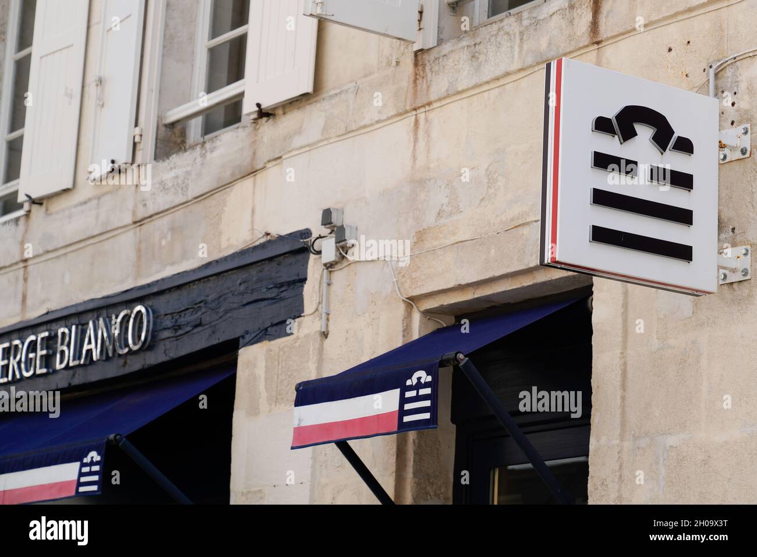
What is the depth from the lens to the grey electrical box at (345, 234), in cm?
1198.9
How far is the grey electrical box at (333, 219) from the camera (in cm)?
1204.8
